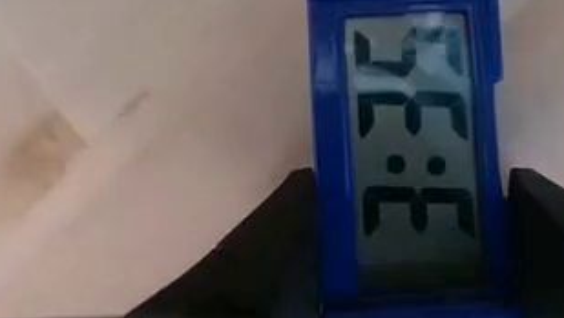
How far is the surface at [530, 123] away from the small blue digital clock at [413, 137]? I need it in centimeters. roughly 2.2 centimeters
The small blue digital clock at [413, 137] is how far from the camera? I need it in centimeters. roughly 9.9 centimeters
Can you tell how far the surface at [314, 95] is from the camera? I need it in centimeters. roughly 9.9 centimeters
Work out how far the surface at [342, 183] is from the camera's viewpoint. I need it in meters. roughly 0.098 meters
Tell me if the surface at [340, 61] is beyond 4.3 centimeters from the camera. yes
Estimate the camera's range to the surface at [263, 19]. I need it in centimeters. roughly 11.4 centimeters
